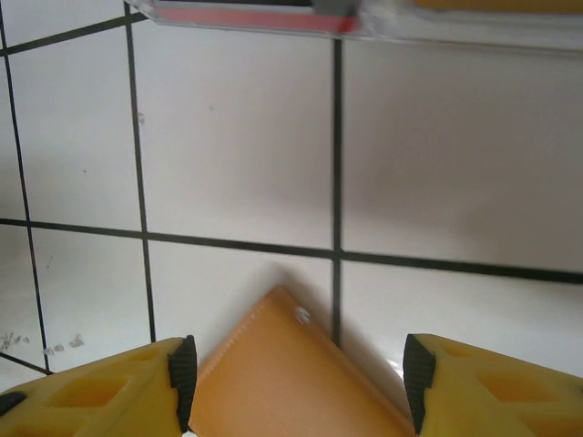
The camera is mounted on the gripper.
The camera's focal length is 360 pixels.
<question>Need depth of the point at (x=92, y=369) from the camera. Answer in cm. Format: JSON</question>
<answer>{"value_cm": 7.2}</answer>
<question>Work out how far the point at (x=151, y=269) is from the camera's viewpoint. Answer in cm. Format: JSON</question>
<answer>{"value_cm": 17.9}</answer>
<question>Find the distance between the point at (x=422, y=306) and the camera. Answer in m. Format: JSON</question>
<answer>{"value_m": 0.124}</answer>
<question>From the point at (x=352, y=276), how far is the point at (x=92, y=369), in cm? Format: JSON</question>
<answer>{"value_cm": 8.8}</answer>
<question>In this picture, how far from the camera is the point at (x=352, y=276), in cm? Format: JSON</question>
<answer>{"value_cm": 13.3}</answer>
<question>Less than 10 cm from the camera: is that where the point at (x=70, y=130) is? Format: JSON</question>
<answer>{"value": false}</answer>
